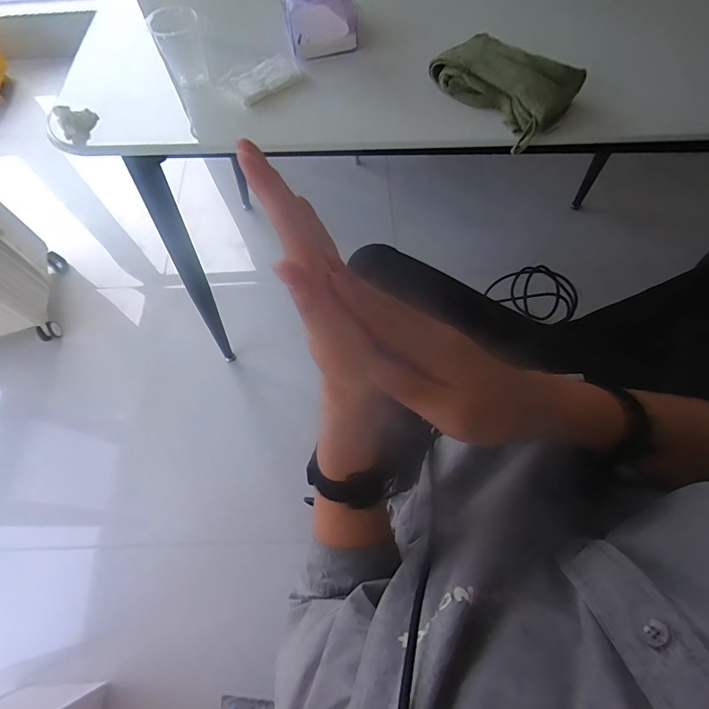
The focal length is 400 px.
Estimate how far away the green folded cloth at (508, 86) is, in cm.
54.9
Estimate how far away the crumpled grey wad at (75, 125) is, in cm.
56.5
